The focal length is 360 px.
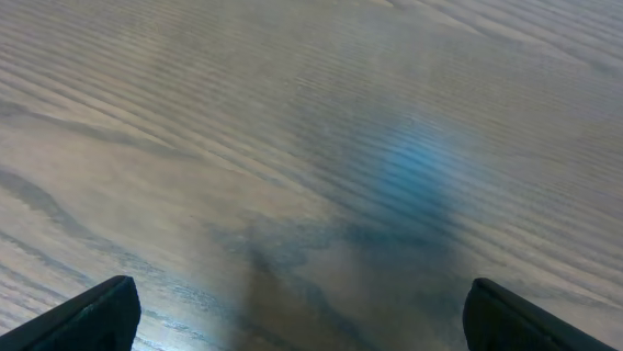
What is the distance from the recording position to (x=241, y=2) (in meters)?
0.270

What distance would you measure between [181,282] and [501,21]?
0.305 m

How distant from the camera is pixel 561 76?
27.0 centimetres

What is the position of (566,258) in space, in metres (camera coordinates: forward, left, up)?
(0.209, -0.147, -0.048)

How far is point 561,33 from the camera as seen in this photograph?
29.1 centimetres

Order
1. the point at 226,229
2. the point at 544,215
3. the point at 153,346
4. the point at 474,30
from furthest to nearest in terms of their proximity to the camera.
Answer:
the point at 474,30, the point at 544,215, the point at 226,229, the point at 153,346

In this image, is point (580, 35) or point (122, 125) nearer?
point (122, 125)

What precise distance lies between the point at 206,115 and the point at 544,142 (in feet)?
0.738

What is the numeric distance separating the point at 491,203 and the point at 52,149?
0.267 metres

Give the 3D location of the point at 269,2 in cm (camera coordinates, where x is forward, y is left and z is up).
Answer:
(27.3, 3.3, 13.5)

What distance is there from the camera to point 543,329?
0.068m

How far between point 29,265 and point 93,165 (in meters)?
0.062

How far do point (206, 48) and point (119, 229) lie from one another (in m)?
0.136

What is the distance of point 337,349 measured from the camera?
0.177m

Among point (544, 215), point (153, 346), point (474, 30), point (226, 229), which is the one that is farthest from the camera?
point (474, 30)

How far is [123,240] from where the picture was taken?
0.188 metres

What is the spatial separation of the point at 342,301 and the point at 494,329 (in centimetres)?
11.1

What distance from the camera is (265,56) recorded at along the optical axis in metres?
0.251

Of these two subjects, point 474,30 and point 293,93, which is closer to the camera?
point 293,93

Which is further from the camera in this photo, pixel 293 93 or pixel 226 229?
pixel 293 93

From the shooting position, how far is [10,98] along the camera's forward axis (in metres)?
0.216

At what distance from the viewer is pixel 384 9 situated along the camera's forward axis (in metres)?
0.282

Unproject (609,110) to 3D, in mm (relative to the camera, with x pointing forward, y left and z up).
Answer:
(261, -214, 47)
